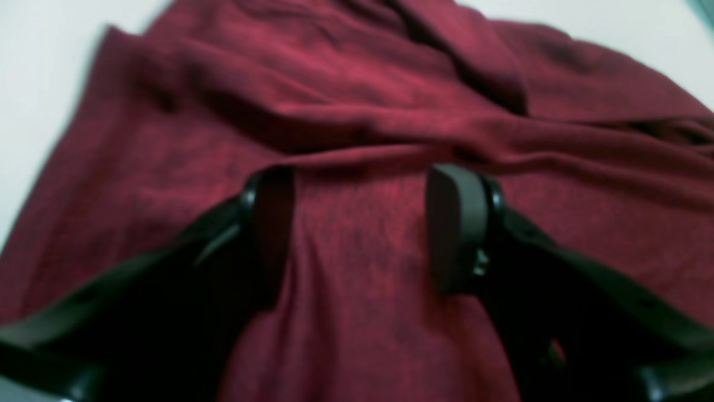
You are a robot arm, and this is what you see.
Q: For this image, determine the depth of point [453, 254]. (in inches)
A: Estimated at 3in.
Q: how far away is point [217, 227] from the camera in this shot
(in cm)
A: Close to 8cm.
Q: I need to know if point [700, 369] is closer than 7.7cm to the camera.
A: Yes
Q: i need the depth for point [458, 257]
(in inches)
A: 3in or so.
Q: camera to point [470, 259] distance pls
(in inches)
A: I'd say 3in.
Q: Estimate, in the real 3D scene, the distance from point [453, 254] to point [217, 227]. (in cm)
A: Close to 6cm.
